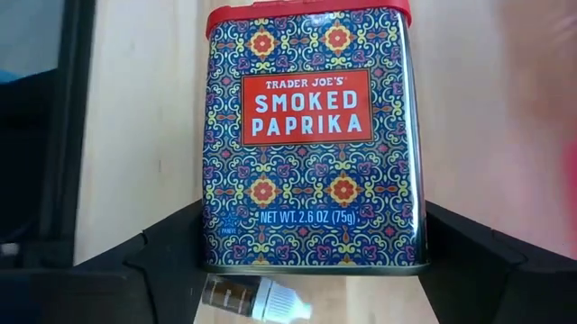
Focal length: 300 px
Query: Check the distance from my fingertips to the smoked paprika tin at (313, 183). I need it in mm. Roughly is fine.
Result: 33 millimeters
